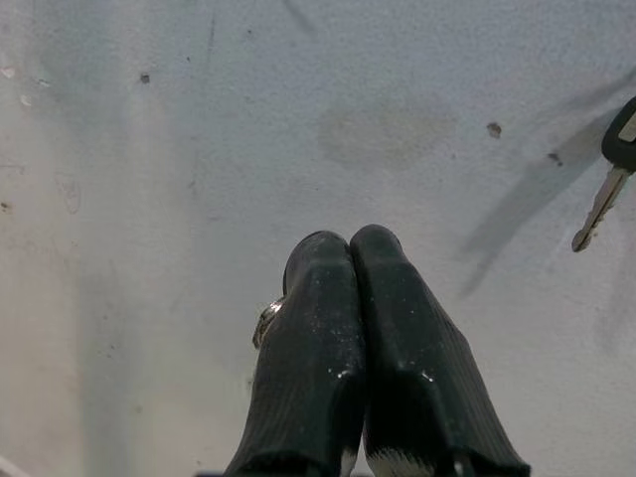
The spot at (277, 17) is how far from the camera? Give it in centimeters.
24.5 cm
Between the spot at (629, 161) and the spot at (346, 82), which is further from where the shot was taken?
the spot at (346, 82)
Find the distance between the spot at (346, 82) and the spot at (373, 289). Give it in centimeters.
20.0 cm
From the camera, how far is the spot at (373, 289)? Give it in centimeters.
7.1 cm
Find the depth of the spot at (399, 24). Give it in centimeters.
22.0 cm
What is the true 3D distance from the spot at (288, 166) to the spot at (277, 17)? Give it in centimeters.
9.2 cm
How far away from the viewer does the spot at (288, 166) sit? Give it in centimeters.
27.9 cm
